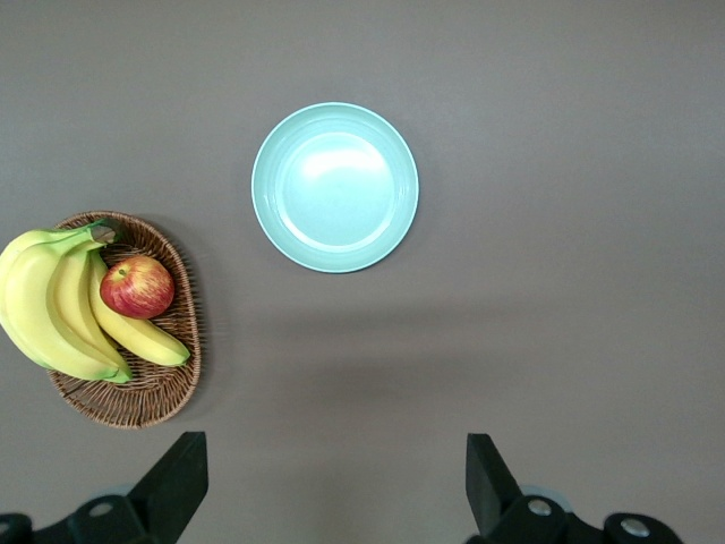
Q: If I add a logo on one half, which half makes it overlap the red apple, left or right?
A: left
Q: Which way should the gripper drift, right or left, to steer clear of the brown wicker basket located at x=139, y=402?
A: right
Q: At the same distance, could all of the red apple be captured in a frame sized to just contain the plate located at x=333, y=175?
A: yes
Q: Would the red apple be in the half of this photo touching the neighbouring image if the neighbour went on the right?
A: no
